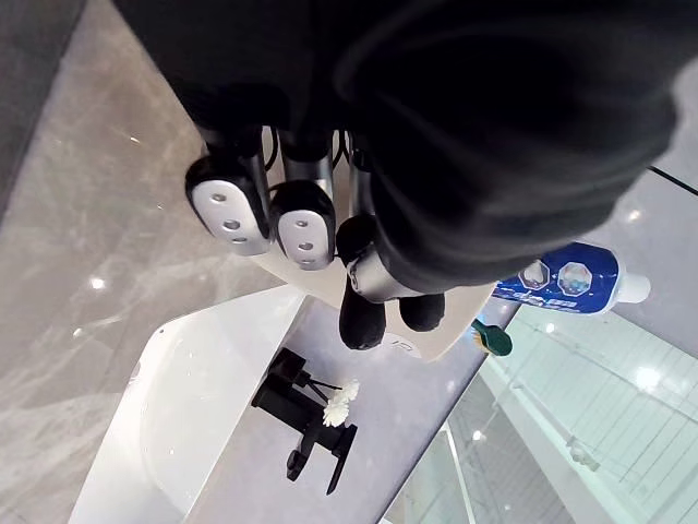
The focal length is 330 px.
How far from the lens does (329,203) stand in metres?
0.097

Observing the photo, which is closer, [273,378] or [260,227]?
[260,227]

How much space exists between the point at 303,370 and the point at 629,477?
675mm

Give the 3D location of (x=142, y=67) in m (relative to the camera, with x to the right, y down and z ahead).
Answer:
(-0.055, -0.054, 0.084)

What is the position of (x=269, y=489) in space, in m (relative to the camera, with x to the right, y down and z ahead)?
(-0.159, 0.411, 0.629)

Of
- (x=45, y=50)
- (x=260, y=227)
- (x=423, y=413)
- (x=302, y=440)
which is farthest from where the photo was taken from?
(x=423, y=413)

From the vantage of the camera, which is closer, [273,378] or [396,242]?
[396,242]

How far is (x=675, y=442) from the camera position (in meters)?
0.608

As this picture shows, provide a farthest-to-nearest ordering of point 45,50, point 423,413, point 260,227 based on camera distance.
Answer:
1. point 423,413
2. point 260,227
3. point 45,50

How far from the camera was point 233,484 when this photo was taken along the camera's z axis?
0.632 metres

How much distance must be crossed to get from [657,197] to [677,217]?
49 mm

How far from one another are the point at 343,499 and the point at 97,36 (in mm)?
731

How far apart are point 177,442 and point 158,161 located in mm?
512

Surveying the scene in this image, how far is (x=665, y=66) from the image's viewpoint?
1.53 inches

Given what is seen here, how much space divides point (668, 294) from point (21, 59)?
755mm

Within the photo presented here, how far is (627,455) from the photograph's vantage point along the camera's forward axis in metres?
0.626

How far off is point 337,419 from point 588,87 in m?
0.552

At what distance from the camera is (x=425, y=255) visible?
0.070 m

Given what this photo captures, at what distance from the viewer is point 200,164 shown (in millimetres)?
85

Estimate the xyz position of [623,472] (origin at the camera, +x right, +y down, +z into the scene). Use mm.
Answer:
(534, 385, 627)

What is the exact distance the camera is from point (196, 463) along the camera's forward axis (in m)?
0.495

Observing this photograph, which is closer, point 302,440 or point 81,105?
point 81,105

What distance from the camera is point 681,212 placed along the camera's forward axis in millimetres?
497
